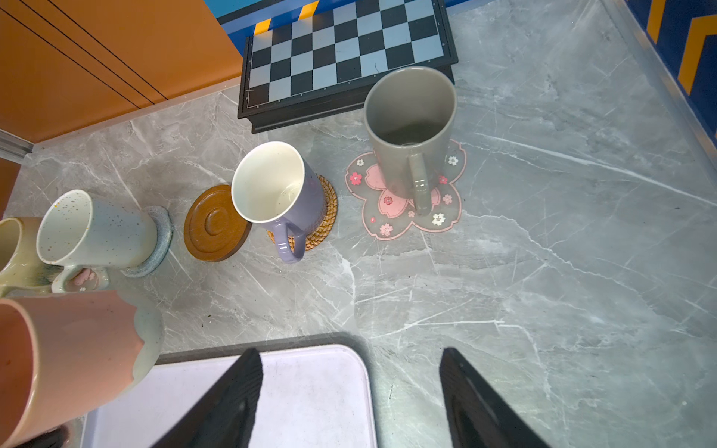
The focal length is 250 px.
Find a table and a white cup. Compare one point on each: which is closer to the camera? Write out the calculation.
Table: pixel (543, 271), depth ≈ 26.0 cm
White cup: pixel (92, 229), depth ≈ 30.6 cm
Comparison: 26.0 < 30.6
Closer to the camera: table
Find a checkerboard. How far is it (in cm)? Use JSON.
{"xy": [345, 50], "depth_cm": 36.6}
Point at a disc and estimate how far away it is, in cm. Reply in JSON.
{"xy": [215, 225], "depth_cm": 37.3}
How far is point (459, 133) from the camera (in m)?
0.326
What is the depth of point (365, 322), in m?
0.289
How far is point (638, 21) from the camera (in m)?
0.353
